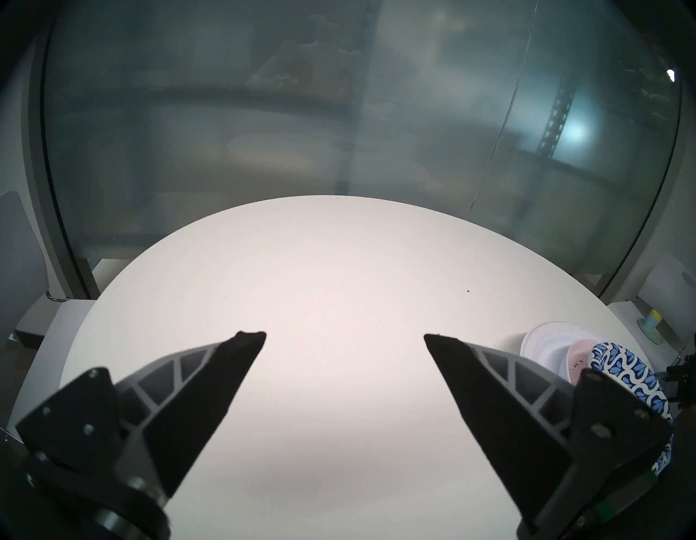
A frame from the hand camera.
- Does the spot at column 176, row 36 sit beyond the 30 centimetres mark from the camera?
- Yes
- I'm trying to tell which is farther from the camera, the spot at column 104, row 308 or the spot at column 435, row 48.
- The spot at column 435, row 48
- Checking: how far is the spot at column 362, row 342 from my camera right now in centimetres?
- 31.4 centimetres
- is the spot at column 413, row 21 further away than 100 centimetres from cam
- No
- Relative to the camera, is the spot at column 123, row 167 farther off than the spot at column 566, row 243?
- No
